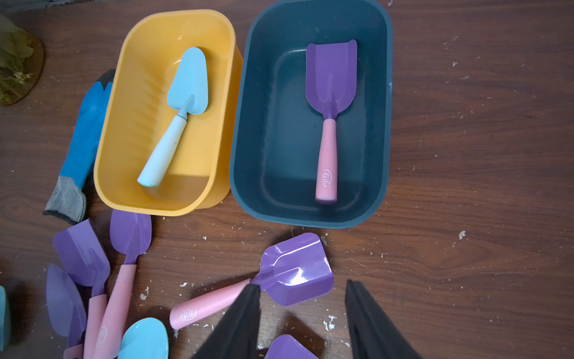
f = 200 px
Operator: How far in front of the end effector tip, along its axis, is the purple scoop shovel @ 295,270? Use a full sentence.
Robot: The along-axis distance from the fingertips to the purple scoop shovel works out to 0.107 meters.
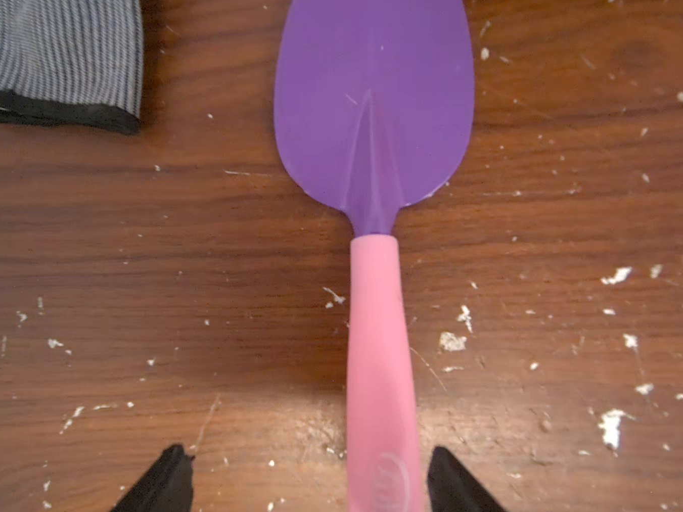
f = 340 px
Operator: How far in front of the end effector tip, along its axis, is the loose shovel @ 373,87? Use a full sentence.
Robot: The along-axis distance from the fingertips to the loose shovel @ 373,87 works out to 0.075 meters.
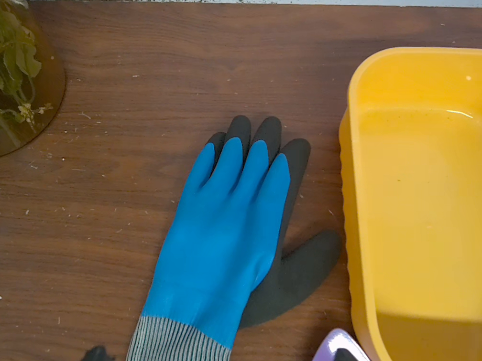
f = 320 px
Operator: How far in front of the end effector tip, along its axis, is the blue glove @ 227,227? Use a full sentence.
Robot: The along-axis distance from the fingertips to the blue glove @ 227,227 works out to 0.156 meters.
